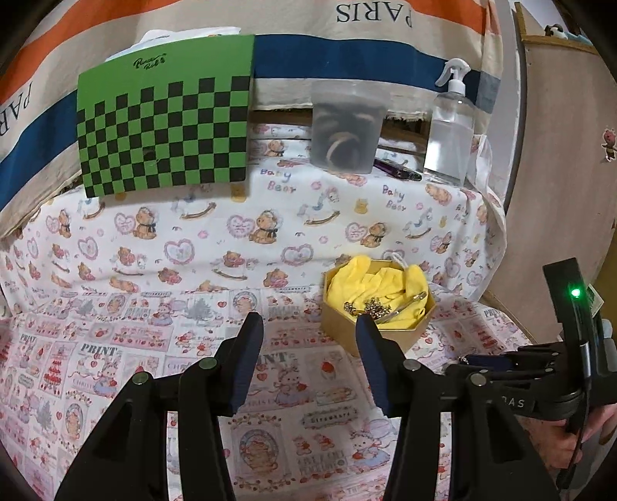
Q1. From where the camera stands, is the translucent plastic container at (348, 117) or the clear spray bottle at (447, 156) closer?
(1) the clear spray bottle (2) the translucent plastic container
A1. (2) the translucent plastic container

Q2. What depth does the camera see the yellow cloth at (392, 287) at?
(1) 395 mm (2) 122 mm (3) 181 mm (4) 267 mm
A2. (4) 267 mm

